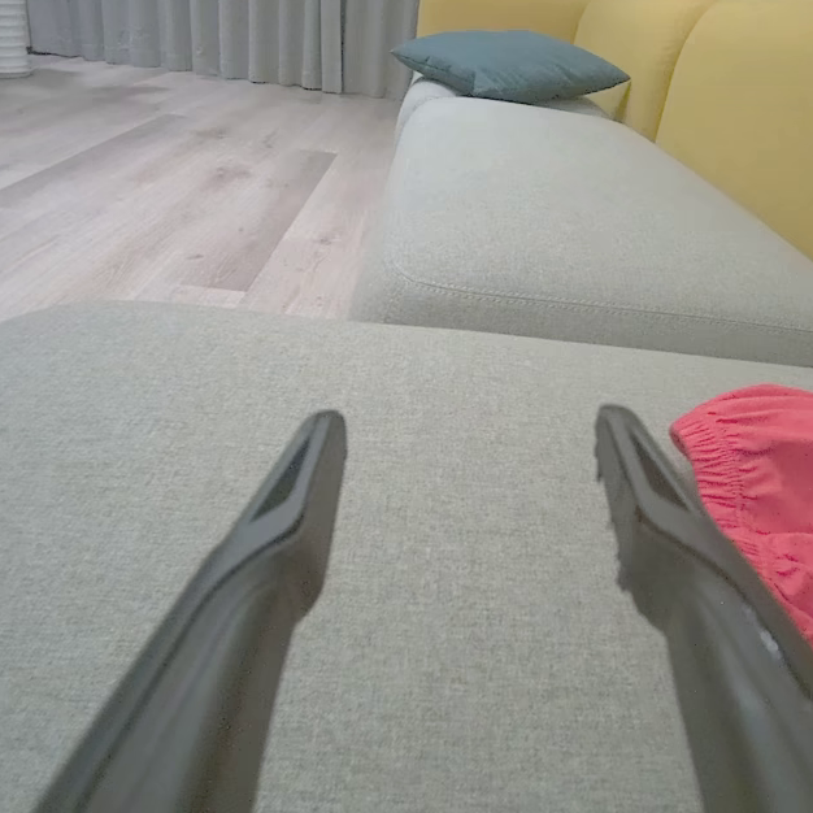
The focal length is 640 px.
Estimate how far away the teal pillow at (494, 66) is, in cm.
170.2
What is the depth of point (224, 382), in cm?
34.5
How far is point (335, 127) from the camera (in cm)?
268.0
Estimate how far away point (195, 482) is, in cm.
27.3
